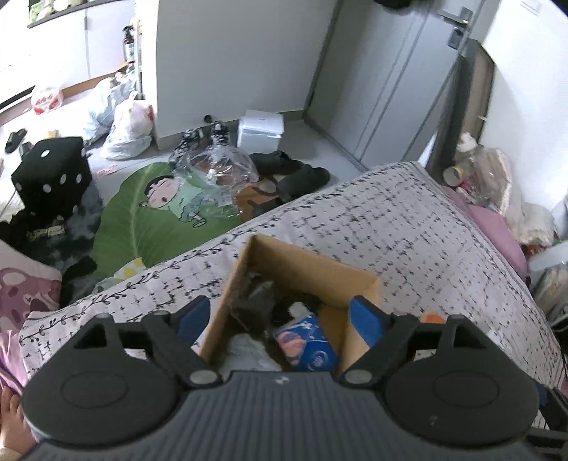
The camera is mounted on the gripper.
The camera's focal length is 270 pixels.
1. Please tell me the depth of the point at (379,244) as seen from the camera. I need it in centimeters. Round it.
43 centimeters.
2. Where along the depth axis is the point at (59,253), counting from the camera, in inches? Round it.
27 inches.
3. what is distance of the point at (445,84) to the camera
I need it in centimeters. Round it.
80 centimeters.
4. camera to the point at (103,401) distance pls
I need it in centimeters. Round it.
4 centimeters.
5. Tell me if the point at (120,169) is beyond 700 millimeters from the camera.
Yes.
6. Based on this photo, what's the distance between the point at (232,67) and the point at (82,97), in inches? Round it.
52 inches.
